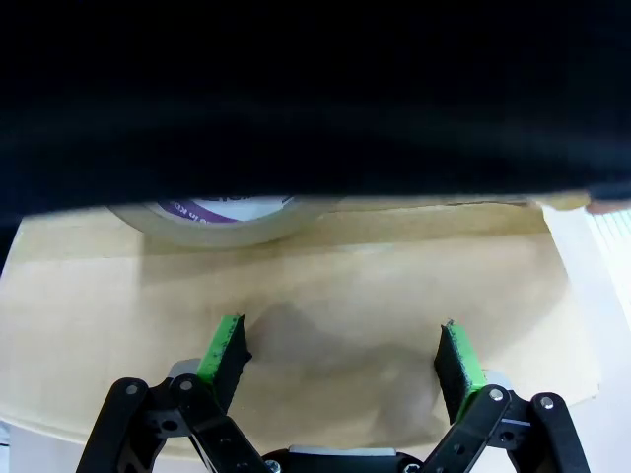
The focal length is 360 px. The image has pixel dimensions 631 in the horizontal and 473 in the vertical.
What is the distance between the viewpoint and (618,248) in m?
0.457

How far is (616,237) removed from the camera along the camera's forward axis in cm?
47.1

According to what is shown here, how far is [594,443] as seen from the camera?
0.186 metres
